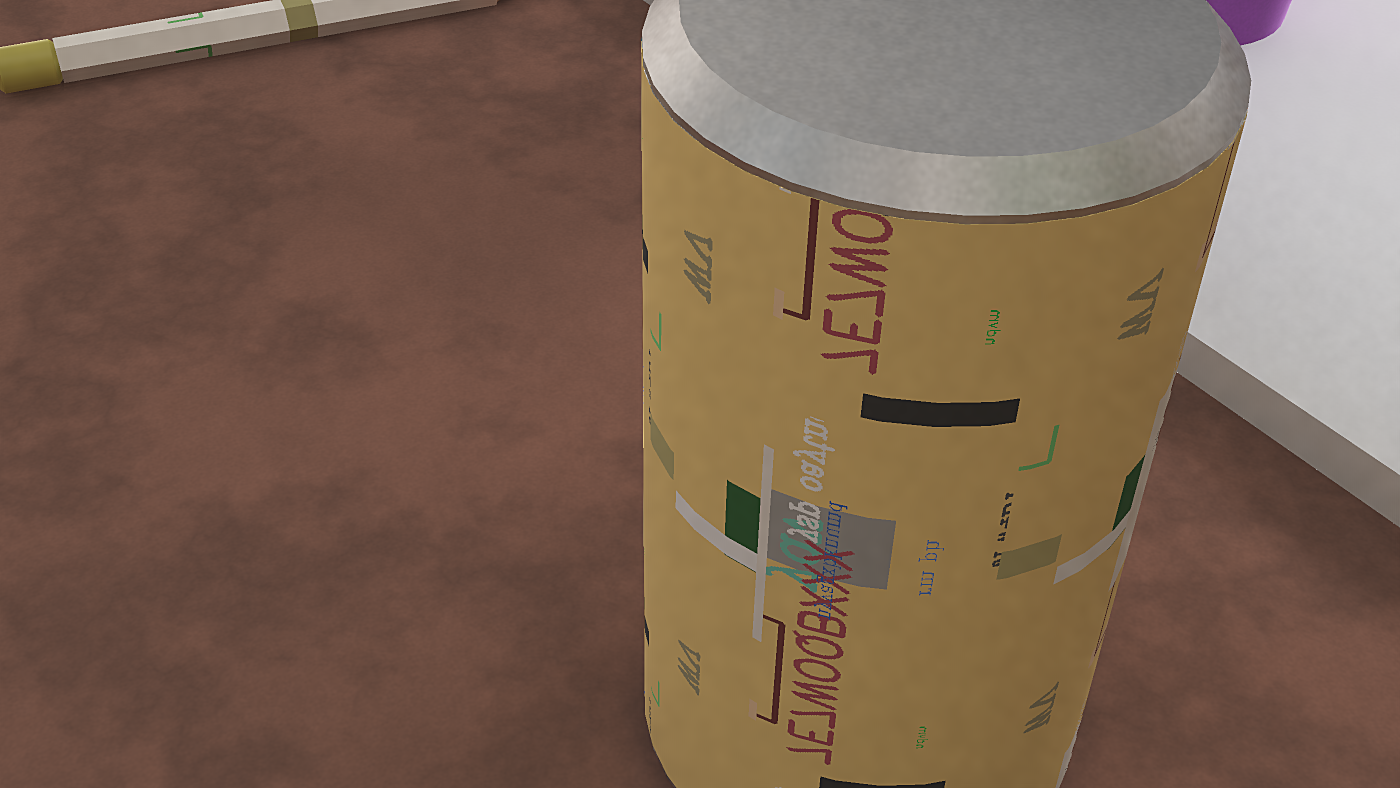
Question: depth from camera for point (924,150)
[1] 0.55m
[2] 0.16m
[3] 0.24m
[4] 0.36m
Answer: 2

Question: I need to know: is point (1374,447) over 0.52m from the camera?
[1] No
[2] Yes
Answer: 1

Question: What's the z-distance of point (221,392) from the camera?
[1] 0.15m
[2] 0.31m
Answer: 2

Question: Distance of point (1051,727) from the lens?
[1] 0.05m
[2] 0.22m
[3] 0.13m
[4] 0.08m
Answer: 2

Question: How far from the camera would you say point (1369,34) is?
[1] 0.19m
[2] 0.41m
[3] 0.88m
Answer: 2

